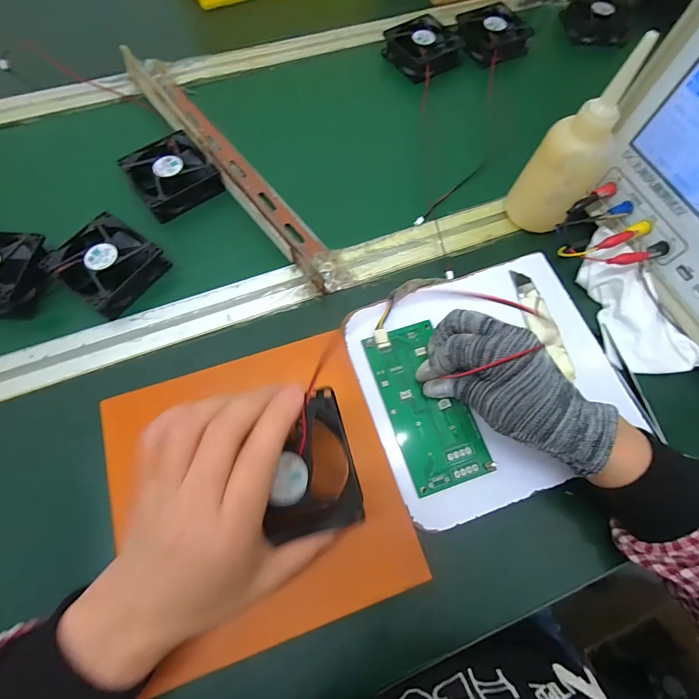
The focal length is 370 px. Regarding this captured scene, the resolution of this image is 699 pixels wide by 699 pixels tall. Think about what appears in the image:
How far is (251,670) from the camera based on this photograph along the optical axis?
247 mm

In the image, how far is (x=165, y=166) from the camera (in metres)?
0.387

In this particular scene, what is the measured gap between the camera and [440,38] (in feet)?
1.611

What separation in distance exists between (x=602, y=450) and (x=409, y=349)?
153mm

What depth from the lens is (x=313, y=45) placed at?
1.624 feet

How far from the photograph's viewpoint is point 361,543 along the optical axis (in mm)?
269

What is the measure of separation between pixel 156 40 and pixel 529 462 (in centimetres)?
117.0

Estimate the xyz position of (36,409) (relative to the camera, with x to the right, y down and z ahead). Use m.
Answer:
(-0.417, 0.080, 0.499)

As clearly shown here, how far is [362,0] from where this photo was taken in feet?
2.008

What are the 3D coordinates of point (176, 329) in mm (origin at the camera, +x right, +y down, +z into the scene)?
(-162, -18, 350)

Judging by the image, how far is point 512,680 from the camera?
22.2 cm

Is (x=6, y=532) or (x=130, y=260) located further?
(x=6, y=532)

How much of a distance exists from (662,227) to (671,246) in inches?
0.71

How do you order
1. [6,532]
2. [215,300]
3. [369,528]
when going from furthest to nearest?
[6,532] → [215,300] → [369,528]

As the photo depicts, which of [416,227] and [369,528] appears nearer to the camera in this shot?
[369,528]

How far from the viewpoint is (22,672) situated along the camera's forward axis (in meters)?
0.195

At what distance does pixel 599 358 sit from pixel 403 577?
0.815 feet

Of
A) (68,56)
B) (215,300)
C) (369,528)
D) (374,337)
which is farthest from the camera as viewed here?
(68,56)

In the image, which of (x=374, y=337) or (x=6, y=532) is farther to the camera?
(x=6, y=532)

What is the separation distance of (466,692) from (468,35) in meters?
0.681

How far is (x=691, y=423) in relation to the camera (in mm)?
356

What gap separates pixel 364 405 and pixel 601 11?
64.2 centimetres

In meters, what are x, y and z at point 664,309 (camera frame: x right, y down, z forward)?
(0.291, -0.037, 0.345)
